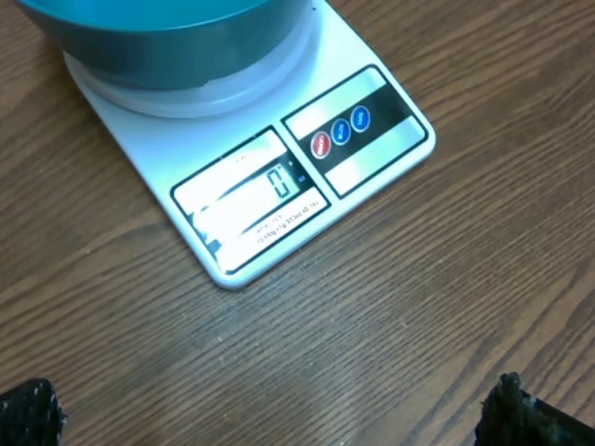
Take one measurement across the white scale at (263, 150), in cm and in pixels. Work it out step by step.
True size ≈ 15.1 cm
Edge pixels: (144, 179), (355, 32)
Size in the image = sqrt((355 - 144)^2 + (179 - 32)^2) = 257 px
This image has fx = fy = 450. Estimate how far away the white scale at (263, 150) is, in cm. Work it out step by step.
Distance from the camera = focal length * true size / size in the image = 450 * 15.1 / 257 = 26.4 cm
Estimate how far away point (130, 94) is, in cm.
22.9
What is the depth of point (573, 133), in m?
0.28
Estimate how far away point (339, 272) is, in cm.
24.6
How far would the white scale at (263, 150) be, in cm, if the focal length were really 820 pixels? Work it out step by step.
Distance from the camera = focal length * true size / size in the image = 820 * 15.1 / 257 = 48.2 cm
